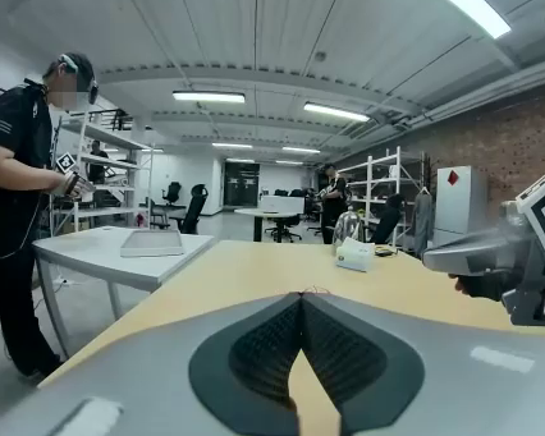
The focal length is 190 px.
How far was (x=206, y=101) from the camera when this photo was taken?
3587mm

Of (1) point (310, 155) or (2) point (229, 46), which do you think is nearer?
(2) point (229, 46)

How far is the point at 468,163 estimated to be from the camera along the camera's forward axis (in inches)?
76.81

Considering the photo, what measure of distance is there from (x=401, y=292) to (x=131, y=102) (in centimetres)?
508.2

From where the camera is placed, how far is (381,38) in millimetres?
1441

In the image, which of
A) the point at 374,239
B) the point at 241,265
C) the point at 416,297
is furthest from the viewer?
the point at 374,239

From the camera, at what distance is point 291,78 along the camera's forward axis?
8.089 ft

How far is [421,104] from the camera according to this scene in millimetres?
2567

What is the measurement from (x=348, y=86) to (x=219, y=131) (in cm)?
352.4

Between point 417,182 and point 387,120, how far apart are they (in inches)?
55.38

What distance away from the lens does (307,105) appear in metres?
2.790

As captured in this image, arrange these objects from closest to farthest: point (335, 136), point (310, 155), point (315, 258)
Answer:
point (315, 258), point (335, 136), point (310, 155)

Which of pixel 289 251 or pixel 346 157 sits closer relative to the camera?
pixel 289 251

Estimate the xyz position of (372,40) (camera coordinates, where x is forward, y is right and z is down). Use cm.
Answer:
(149.9, 109.1, -203.2)

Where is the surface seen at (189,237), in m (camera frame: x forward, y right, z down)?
(1.079, -0.469, 0.112)

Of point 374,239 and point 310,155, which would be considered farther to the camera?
point 310,155

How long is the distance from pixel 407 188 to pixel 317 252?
138.21 inches

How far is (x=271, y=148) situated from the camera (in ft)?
16.741

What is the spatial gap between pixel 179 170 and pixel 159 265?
5.451 metres

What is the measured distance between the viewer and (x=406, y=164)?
3298 mm

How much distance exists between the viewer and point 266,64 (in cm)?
228.3

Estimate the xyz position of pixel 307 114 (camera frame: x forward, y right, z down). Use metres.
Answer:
(3.931, 0.753, -2.330)

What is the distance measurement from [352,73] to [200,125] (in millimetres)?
3936
